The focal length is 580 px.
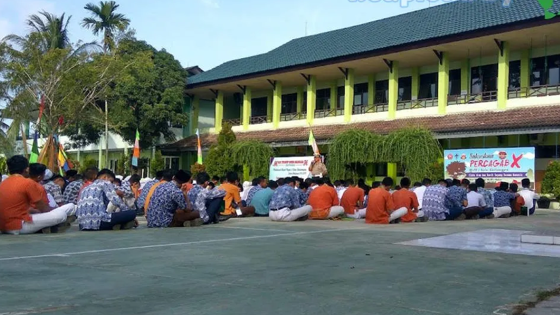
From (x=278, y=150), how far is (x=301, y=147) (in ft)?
5.40

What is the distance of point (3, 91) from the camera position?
1132 inches

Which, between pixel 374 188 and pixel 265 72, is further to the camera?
pixel 265 72

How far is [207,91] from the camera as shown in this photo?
35.9 m

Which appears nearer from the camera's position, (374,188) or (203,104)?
(374,188)

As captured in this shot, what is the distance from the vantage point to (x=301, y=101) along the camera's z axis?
33.0 meters

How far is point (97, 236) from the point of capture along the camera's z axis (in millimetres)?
8937

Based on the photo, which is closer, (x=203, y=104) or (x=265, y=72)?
(x=265, y=72)

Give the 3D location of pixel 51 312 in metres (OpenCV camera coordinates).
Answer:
(-1.47, 1.00, 3.81)

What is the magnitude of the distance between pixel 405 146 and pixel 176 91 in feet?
51.4

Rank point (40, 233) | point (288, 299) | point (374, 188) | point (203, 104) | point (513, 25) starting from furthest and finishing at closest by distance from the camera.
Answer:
point (203, 104) > point (513, 25) > point (374, 188) > point (40, 233) > point (288, 299)

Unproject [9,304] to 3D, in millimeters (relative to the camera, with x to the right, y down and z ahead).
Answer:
(-1823, 995, 4024)

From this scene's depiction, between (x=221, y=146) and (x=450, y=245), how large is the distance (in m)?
22.6

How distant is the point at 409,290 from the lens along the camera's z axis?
15.1ft

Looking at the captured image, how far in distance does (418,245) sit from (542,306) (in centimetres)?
391

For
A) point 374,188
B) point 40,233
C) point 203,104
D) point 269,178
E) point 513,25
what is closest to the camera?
point 40,233

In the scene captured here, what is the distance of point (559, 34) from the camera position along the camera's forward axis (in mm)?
21305

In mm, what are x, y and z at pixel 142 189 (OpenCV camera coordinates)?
(-3489, 825, 15001)

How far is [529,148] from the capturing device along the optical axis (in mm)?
19807

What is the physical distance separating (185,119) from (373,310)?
102 feet

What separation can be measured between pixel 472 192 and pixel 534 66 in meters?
11.2

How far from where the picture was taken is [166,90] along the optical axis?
33.3 m

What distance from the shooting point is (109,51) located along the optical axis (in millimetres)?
36103
